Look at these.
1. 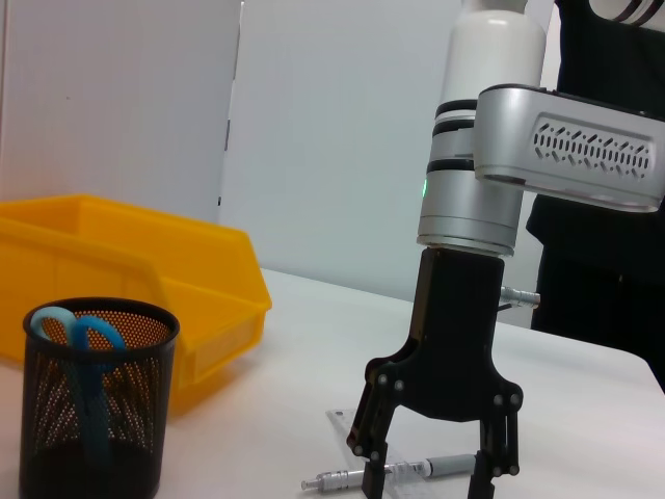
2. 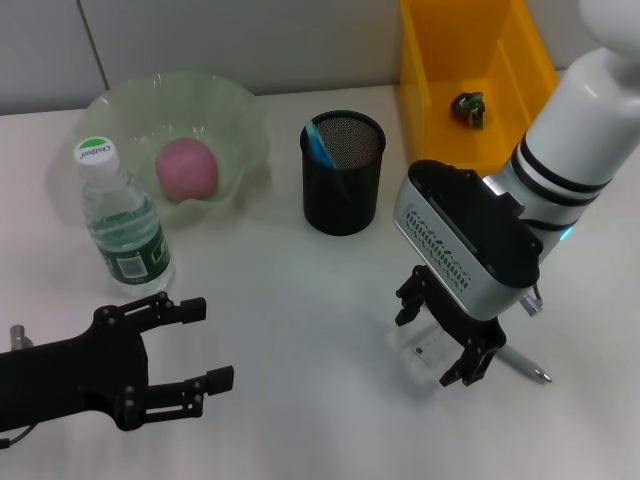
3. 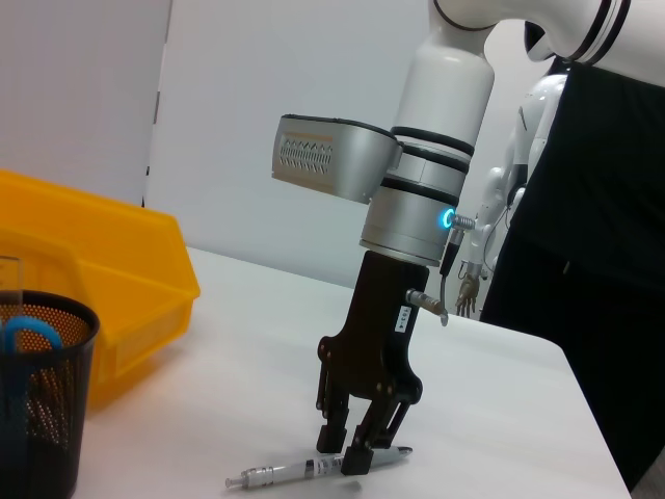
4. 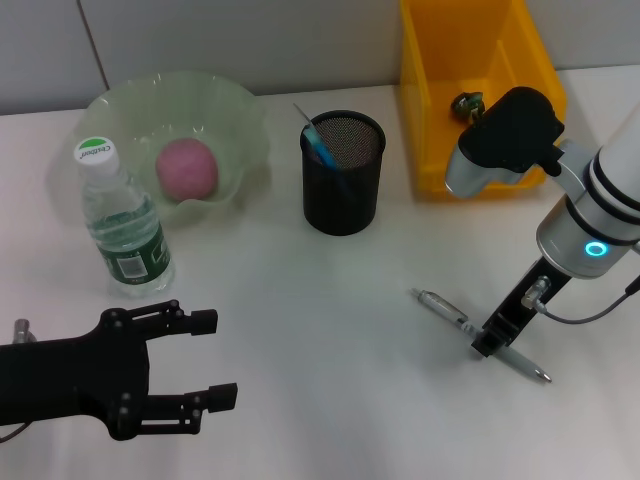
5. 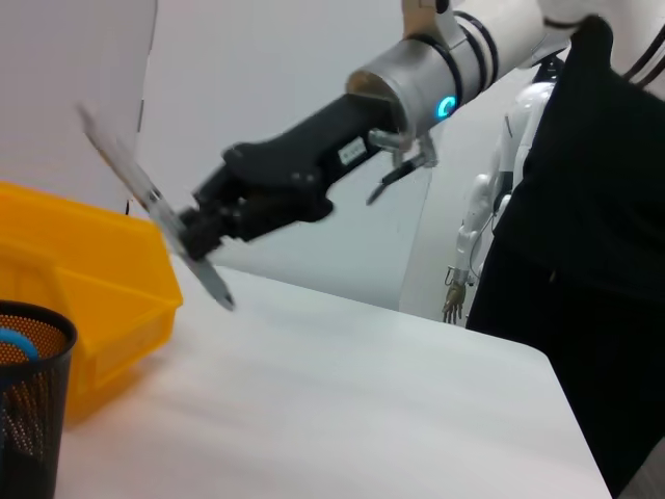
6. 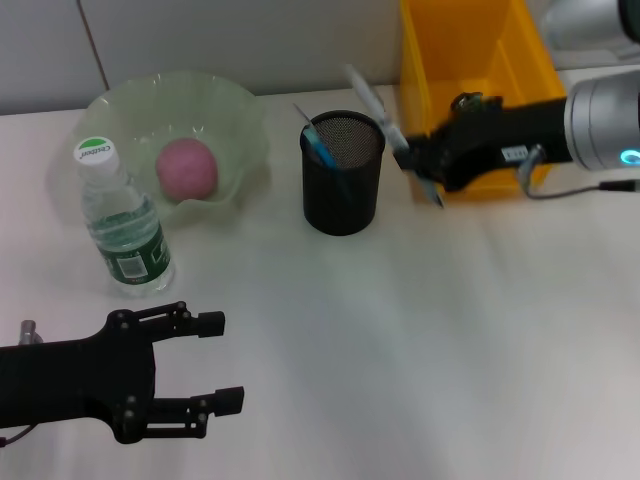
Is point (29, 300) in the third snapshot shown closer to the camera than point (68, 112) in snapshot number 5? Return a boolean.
true
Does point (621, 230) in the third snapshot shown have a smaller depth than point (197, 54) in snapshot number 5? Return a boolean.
false
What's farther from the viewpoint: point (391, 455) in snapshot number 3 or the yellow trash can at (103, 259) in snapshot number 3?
the yellow trash can at (103, 259) in snapshot number 3
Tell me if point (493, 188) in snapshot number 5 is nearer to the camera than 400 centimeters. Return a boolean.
true
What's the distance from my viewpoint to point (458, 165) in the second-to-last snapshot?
approximately 236.3 centimeters
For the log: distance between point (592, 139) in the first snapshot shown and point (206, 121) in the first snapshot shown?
approximately 62.5 centimeters
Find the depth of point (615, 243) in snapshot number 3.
approximately 103.6 centimeters
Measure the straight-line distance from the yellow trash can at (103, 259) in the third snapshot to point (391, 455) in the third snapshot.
approximately 29.3 centimeters
